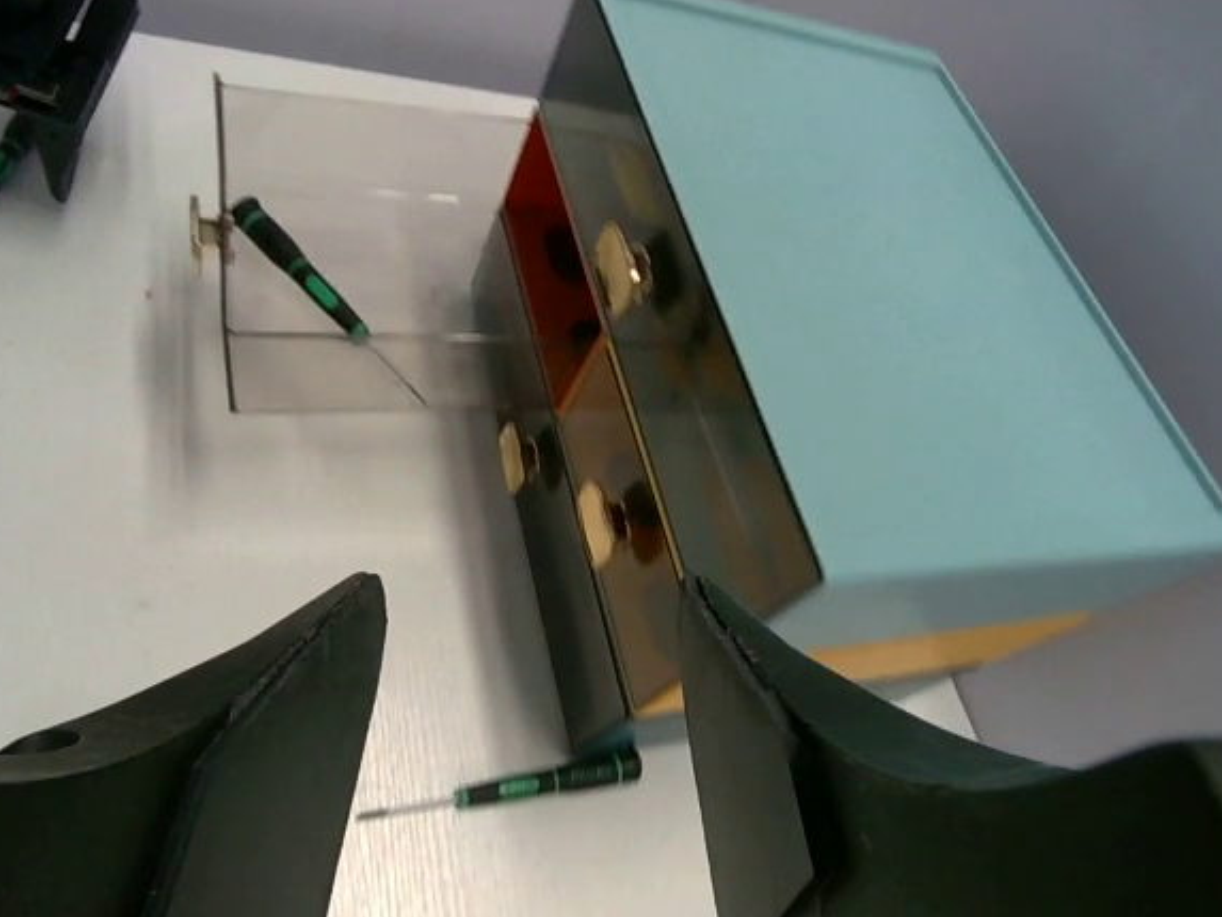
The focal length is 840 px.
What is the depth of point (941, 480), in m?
0.305
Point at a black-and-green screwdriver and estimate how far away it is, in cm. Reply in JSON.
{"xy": [615, 768], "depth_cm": 43.9}
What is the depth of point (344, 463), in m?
0.489
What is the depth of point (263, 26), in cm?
65.6
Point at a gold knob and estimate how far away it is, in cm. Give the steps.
Position in the image: (619, 261)
Endpoints: (612, 221), (632, 306)
Size in the image = √((632 - 612)² + (306 - 221)²) = 87 px
Real size ≈ 3.8 cm
Depth = focal length · real size / size in the image = 840 · 3.8 / 87 = 36.7 cm
